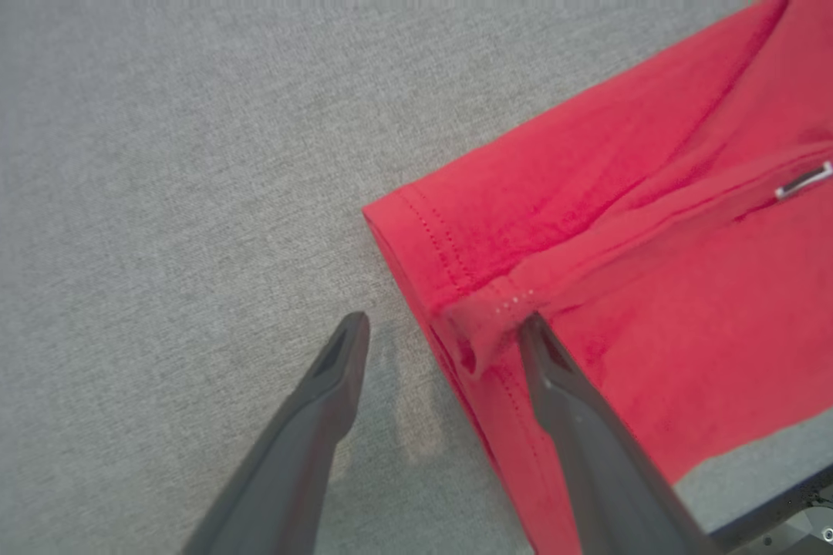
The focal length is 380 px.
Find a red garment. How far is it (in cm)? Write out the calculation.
Position in the image: (734, 290)
Edges: (631, 69), (813, 414)
Apparent size = √((813 - 631)² + (414 - 69)²) = 390 px
True size ≈ 13.4 cm
Depth = focal length · true size / apparent size = 380 · 13.4 / 390 = 13.1 cm
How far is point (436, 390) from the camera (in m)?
0.131
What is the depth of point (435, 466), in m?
0.129
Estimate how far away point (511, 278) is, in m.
0.113
